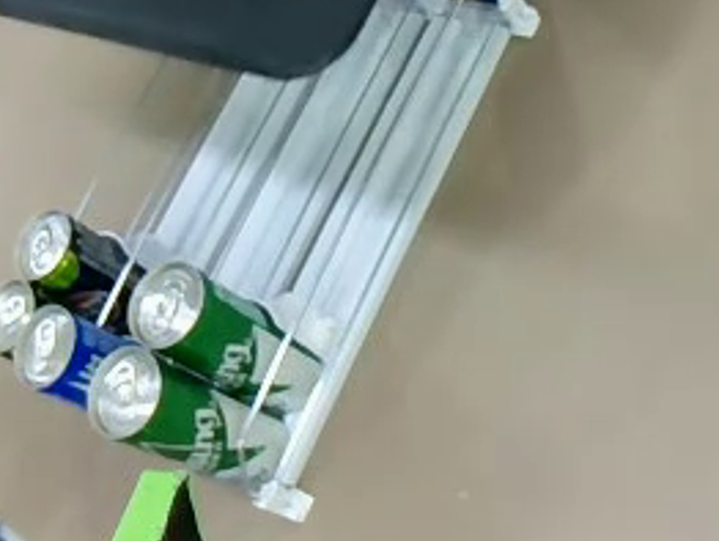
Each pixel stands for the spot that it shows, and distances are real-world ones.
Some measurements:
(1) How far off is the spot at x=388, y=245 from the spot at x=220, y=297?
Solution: 14.4 centimeters
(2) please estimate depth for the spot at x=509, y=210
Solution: 63.3 centimeters
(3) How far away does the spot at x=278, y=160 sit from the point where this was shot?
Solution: 73.8 centimeters
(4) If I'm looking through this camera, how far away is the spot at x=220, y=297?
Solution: 55.8 centimeters
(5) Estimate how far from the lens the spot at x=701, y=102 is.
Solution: 59.4 centimeters
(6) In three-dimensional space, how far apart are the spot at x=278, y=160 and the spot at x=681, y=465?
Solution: 37.2 centimeters
